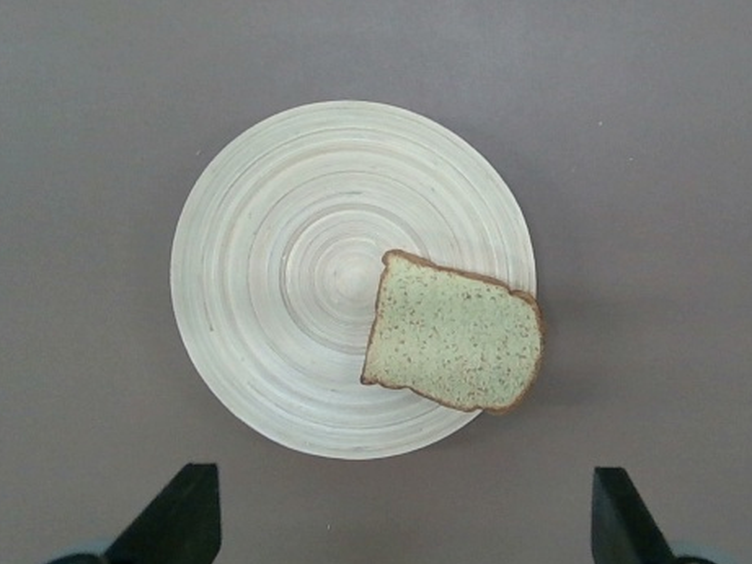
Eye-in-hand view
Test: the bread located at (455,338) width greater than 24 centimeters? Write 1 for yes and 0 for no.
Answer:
0
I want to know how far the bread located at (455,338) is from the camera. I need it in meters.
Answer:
approximately 0.510 meters
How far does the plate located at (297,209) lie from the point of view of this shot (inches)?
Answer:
approximately 20.9 inches
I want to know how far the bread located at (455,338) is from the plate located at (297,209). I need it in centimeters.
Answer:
approximately 17.1 centimeters
